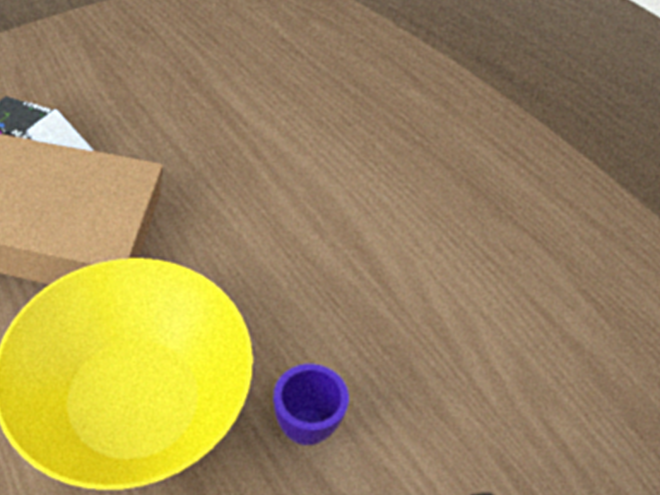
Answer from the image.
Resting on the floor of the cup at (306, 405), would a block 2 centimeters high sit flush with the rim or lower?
Yes.
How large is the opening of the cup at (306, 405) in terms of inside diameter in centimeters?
4
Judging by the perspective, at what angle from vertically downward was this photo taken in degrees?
44
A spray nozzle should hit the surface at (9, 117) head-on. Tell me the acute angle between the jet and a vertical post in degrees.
0
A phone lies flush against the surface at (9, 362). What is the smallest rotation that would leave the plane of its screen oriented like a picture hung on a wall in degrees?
31
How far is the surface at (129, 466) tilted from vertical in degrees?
40
